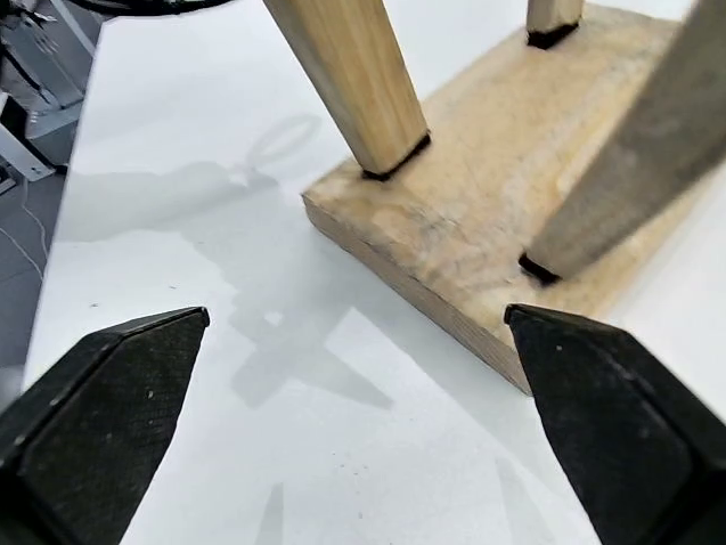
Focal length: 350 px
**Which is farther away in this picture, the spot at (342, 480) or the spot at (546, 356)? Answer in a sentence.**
I'd go with the spot at (342, 480).

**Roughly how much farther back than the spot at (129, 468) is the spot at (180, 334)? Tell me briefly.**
Around 2.1 centimeters, I think.

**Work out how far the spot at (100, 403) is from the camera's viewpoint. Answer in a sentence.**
It's 5.9 centimeters away.

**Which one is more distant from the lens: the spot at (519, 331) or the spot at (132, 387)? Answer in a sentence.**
My answer is the spot at (519, 331).

